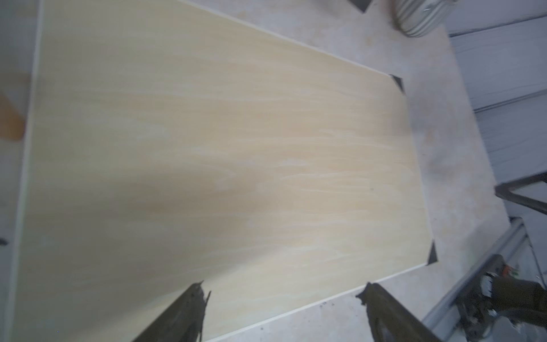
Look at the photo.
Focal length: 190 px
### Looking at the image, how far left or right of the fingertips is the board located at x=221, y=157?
That's 5.7 centimeters to the left.

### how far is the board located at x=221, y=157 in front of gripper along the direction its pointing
Approx. 11.3 centimeters.

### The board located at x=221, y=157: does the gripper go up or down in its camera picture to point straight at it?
Shift up.

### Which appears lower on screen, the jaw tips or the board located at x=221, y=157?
The jaw tips are lower in the image.

